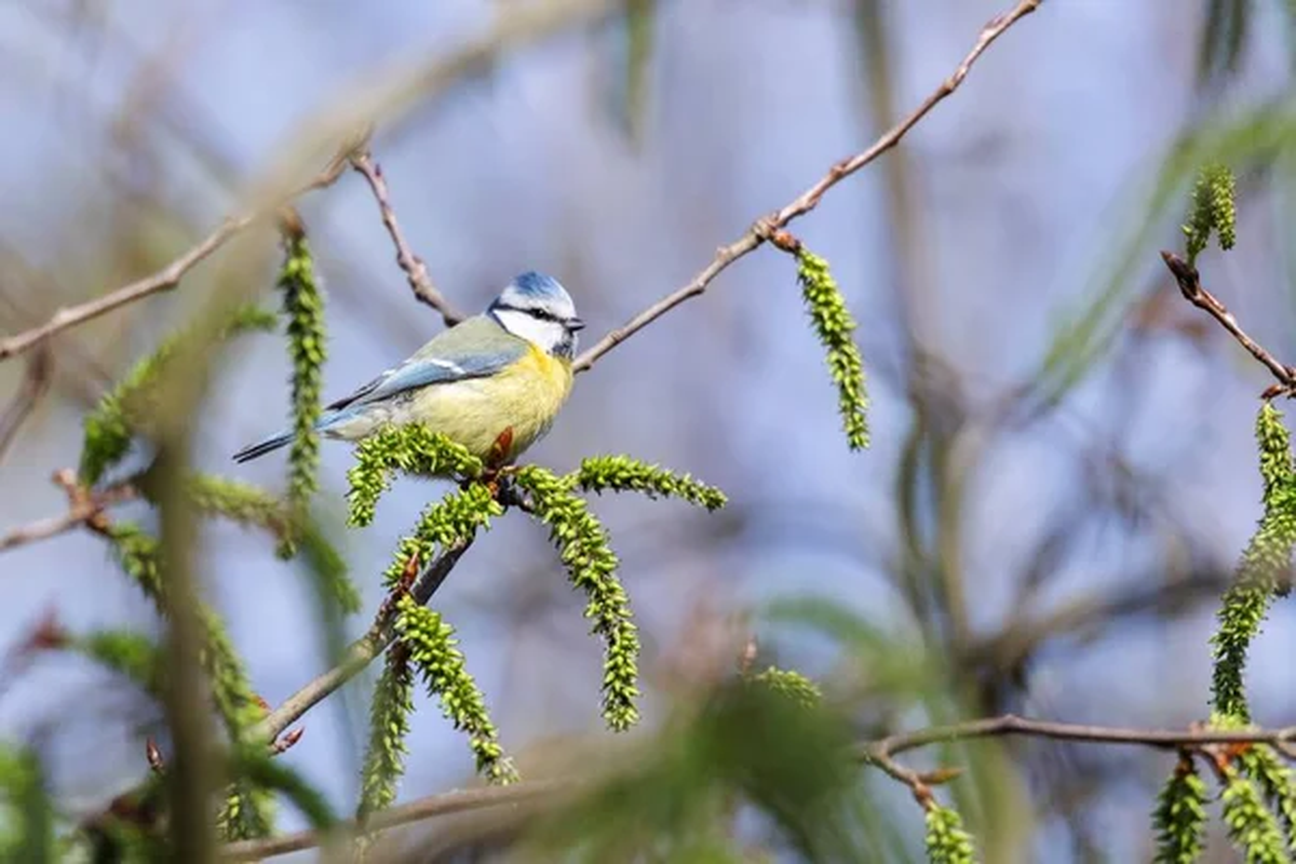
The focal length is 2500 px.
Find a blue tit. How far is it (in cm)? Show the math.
Position in the image: (471, 376)
Edges: (238, 459), (584, 325)
Size in the image = √((584 − 238)² + (459 − 325)²) = 371 px
Actual size ≈ 11.0 cm
Depth = focal length × actual size ÷ size in the image = 2500 × 11.0 ÷ 371 = 74.1 cm
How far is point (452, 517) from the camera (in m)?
0.48
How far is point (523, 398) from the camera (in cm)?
72.7
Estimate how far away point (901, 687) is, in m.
0.37
